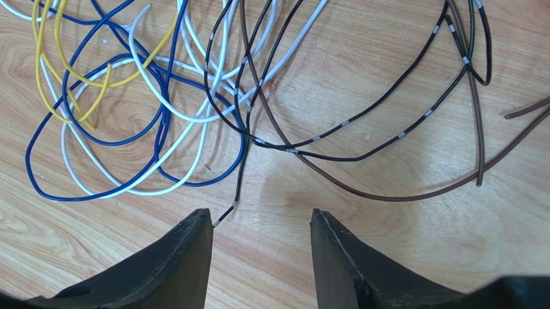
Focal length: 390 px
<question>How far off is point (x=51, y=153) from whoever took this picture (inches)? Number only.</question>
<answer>8.4</answer>
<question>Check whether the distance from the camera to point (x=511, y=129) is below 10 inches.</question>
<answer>yes</answer>
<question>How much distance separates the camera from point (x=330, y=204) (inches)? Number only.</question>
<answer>6.7</answer>
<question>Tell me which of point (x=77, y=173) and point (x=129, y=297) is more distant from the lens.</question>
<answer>point (x=77, y=173)</answer>
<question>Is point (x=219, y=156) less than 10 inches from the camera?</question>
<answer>yes</answer>
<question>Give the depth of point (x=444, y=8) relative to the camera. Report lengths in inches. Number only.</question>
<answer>5.8</answer>
